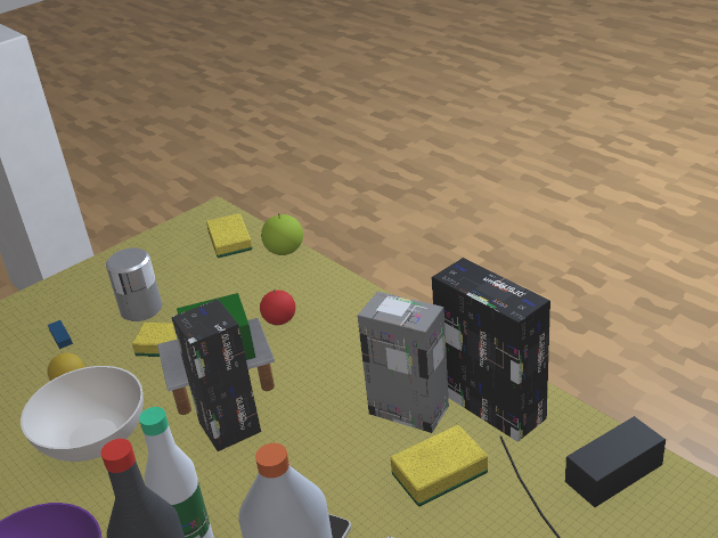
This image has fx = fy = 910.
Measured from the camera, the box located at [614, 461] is one hundred sixteen centimetres away.
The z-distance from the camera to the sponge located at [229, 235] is one hundred seventy-four centimetres.
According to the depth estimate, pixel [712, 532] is one hundred eleven centimetres from the camera.
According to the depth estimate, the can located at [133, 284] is one hundred fifty-four centimetres from the camera.
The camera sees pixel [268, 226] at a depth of one hundred sixty-eight centimetres.
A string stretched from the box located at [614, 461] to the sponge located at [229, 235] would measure eighty-eight centimetres.
